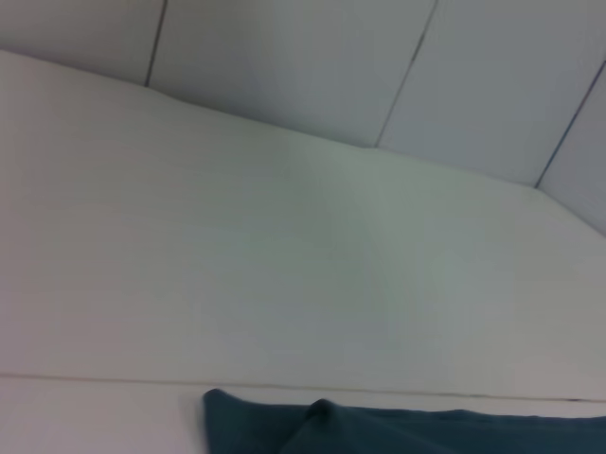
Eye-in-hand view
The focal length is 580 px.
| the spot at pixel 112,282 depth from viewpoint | 0.42 meters. |
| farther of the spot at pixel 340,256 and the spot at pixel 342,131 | The spot at pixel 342,131. |
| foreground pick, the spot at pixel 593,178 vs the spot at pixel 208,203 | The spot at pixel 208,203. |
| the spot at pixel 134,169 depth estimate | 0.59 meters. |
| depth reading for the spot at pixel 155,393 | 0.34 meters. |
